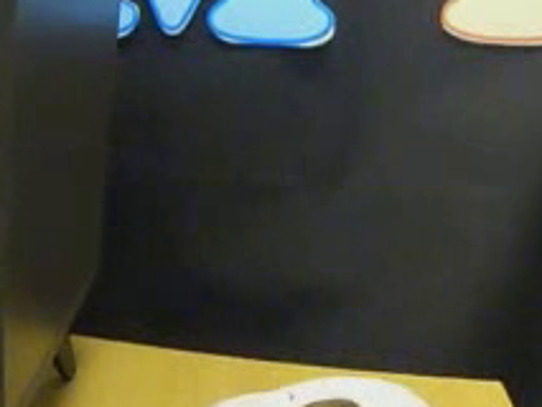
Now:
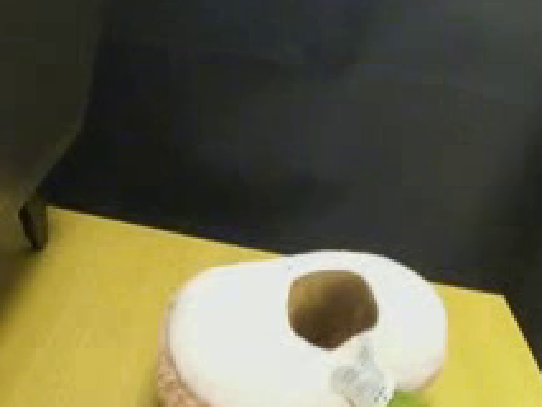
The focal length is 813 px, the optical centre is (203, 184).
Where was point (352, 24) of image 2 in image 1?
[340, 140]
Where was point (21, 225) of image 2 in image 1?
[54, 367]
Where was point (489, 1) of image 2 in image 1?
[468, 105]
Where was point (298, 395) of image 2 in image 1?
out of view
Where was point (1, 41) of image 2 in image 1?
[20, 234]
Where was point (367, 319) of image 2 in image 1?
out of view
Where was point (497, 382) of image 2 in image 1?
out of view
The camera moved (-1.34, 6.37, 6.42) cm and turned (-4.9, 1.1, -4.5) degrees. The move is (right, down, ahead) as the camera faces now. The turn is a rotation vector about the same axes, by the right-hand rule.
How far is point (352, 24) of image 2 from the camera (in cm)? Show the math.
Same point in image 1: (340, 140)
Lens distortion: too large to triangulate
Estimated depth ≈ 80.1 cm
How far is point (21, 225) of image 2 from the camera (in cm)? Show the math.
Same point in image 1: (54, 367)
Lens distortion: too large to triangulate
Estimated depth ≈ 64.9 cm
